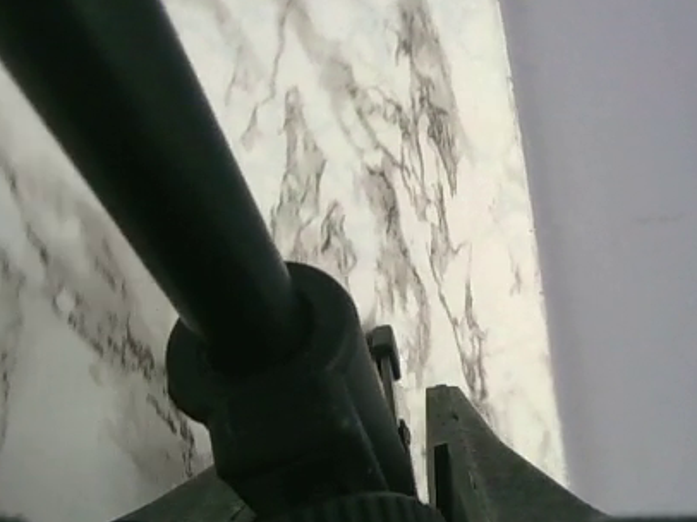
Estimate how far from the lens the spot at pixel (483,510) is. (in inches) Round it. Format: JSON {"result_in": 3}
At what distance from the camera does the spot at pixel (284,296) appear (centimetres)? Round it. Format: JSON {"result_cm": 7}
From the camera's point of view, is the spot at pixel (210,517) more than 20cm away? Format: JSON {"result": false}
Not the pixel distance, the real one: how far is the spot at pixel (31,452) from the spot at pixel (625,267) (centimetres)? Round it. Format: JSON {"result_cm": 29}
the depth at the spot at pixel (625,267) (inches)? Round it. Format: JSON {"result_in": 14}
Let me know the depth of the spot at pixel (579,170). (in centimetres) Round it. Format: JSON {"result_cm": 36}
